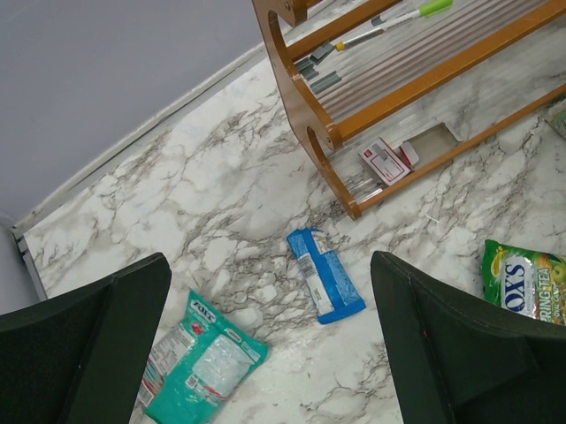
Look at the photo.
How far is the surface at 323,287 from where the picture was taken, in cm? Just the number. 45.2
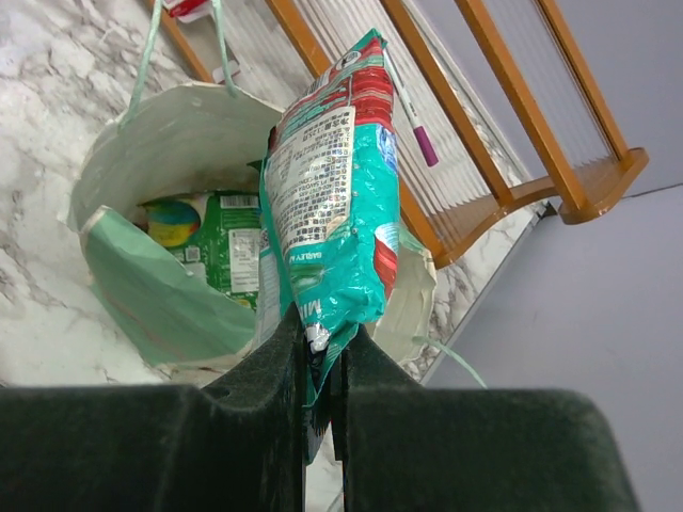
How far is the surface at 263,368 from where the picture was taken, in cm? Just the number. 8.6
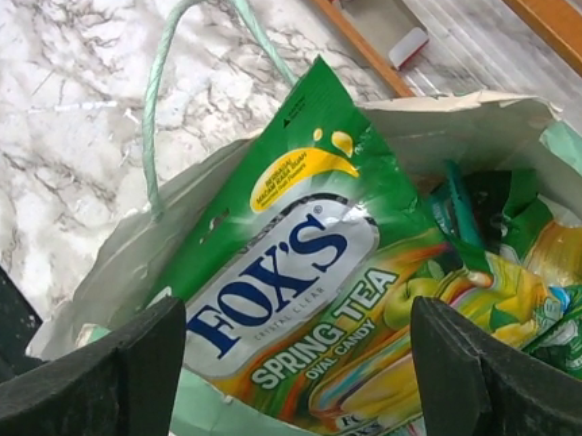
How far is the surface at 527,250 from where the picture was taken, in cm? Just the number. 21.8
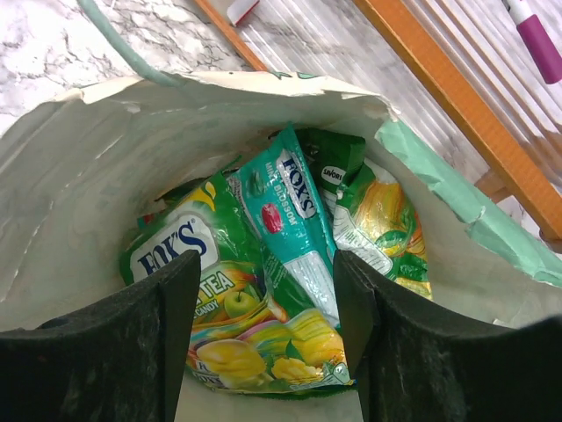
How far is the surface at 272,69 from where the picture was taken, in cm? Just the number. 35.1
